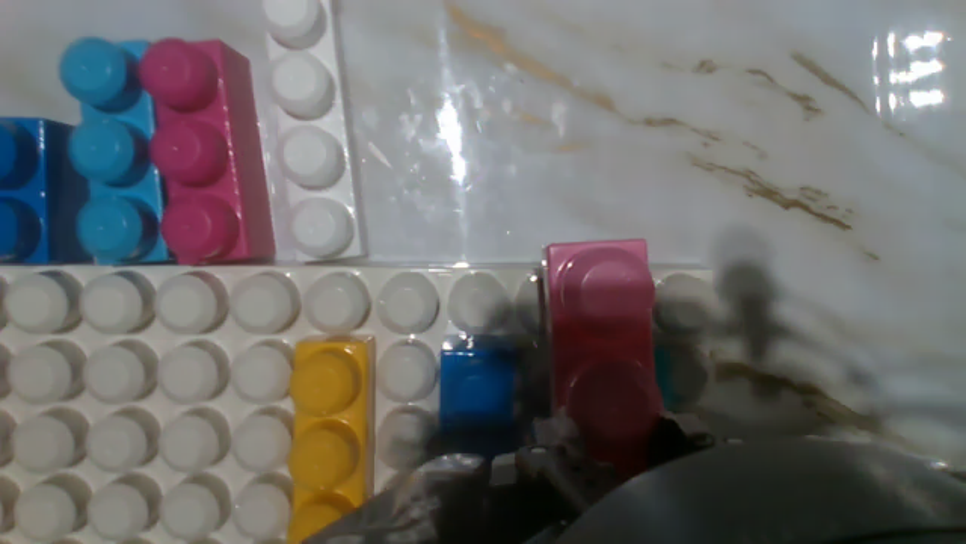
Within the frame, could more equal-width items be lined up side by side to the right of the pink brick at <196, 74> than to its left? Yes
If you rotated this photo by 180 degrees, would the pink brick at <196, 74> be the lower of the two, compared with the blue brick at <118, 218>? Yes
